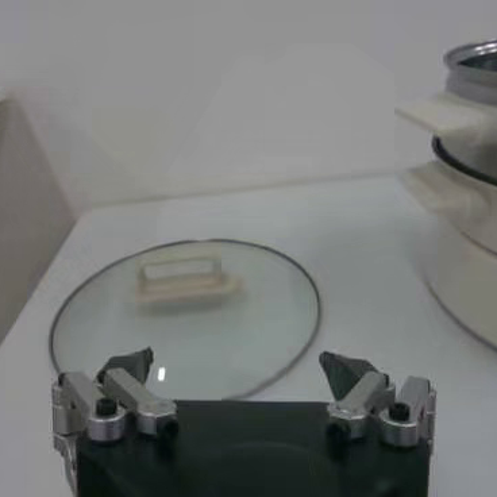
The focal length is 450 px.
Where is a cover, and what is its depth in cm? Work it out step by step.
Pixel: (184, 311)
Endpoints: (53, 319), (320, 319)
Size in pixels = 320 − 53 = 267 px
Actual size ≈ 28.8 cm
Depth = focal length × actual size ÷ size in pixels = 450 × 28.8 ÷ 267 = 48.5 cm
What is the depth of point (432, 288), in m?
0.447
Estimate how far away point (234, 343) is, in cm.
42.6
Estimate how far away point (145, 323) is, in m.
0.466
